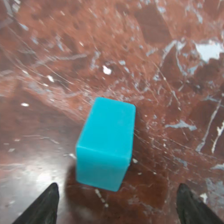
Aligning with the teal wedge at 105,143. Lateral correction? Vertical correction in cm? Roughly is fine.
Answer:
Left: 0 cm, up: 3 cm.
